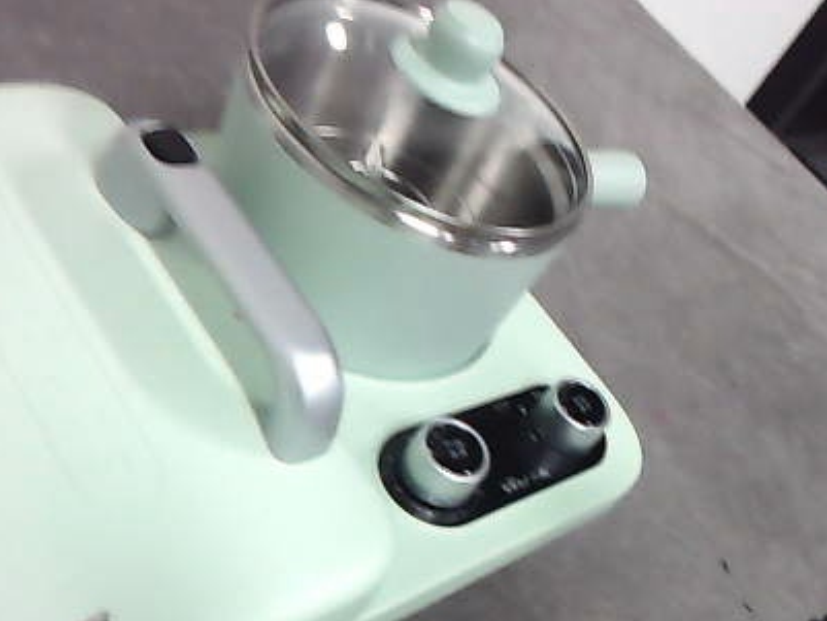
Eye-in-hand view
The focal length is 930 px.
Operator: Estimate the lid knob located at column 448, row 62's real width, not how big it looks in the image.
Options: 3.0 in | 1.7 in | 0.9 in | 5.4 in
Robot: 1.7 in
